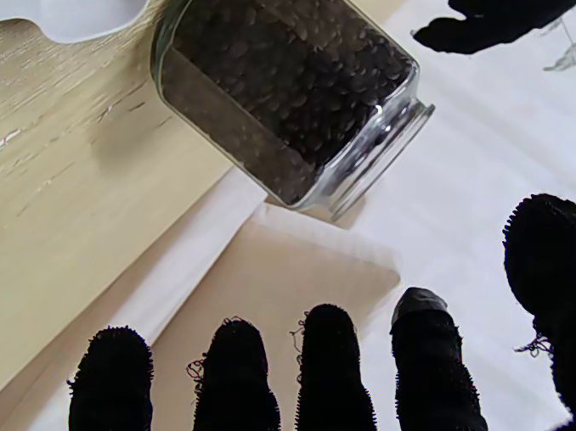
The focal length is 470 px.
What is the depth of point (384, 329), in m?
0.595
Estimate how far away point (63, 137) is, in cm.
24.4
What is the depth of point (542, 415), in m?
0.621
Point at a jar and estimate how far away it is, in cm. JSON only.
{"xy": [281, 71], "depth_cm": 23.6}
